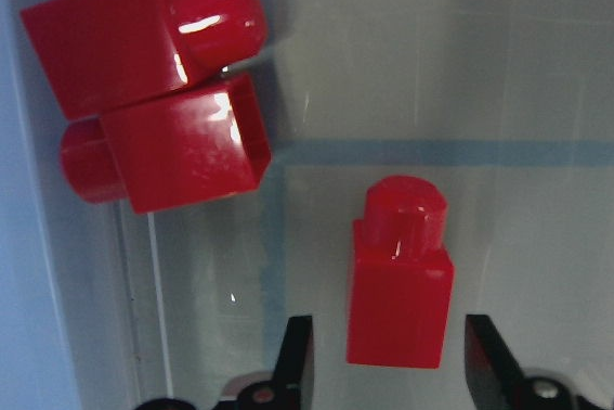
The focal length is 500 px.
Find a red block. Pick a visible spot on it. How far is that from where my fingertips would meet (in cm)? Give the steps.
Where the fingertips would meet: at (388, 344), depth ≈ 16.0 cm
Red block: at (399, 276), depth ≈ 14.7 cm
Forward = object depth − fingertip depth = 14.7 − 16.0 = -1.3 cm
Right of the fingertips ≈ 0.2 cm
Down from the fingertips ≈ -2.5 cm
Total distance = √(forward² + right² + down²) = √((-1.3)² + 0.2² + (-2.5)²) = 2.8 cm
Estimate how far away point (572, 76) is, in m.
0.170
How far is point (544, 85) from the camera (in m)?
0.170
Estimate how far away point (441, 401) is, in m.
0.207
